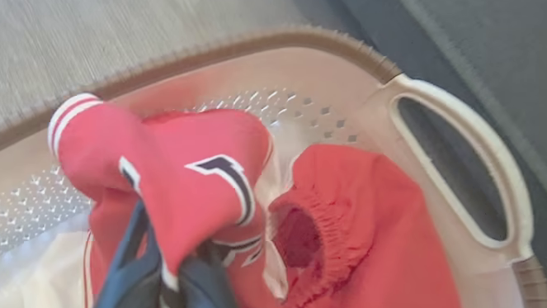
Operator: How far into the scene is pixel (x=436, y=77), counting from the camera? In cm, please.
Robot: 33.7 centimetres
Operator: From the camera, how far is pixel (x=525, y=6)? In cm, please.
Robot: 27.2 centimetres
Operator: distance camera pixel (x=56, y=186)
In cm, please.
Robot: 20.4 centimetres
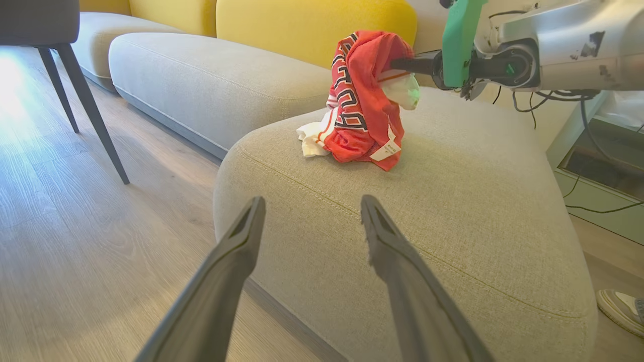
Operator: How far into the scene is pixel (x=343, y=63), counting from the camera? In cm, please.
Robot: 30.6 centimetres
Operator: From the camera, how far is the grey seat at pixel (x=453, y=211)? In cm, please.
Robot: 29.2 centimetres
Operator: distance camera pixel (x=305, y=333)
In cm, please.
Robot: 45.6 centimetres
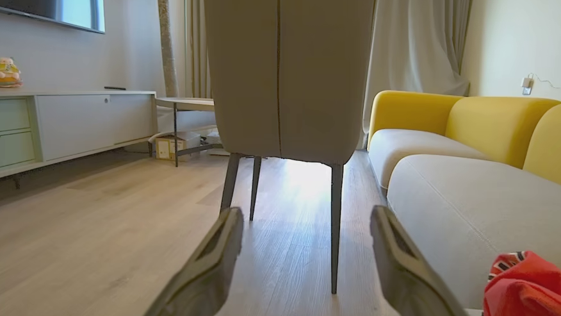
Operator: How far into the scene is the jersey at pixel (x=535, y=313), counting from the camera? In cm, please.
Robot: 17.8 centimetres
Operator: From the camera, how far is pixel (x=512, y=68)? In cm, please.
Robot: 216.9 centimetres
Operator: distance camera pixel (x=269, y=238)
In cm, please.
Robot: 127.3 centimetres
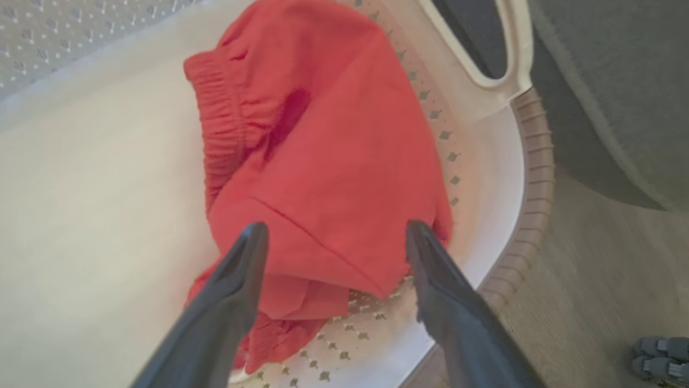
Operator: How far into the scene is pixel (x=457, y=9), counting from the camera? In cm, please.
Robot: 15.6 centimetres
Operator: From the camera, how far is pixel (x=115, y=340)? In cm, please.
Robot: 17.5 centimetres
Operator: distance camera pixel (x=477, y=6)
In cm, please.
Robot: 14.7 centimetres
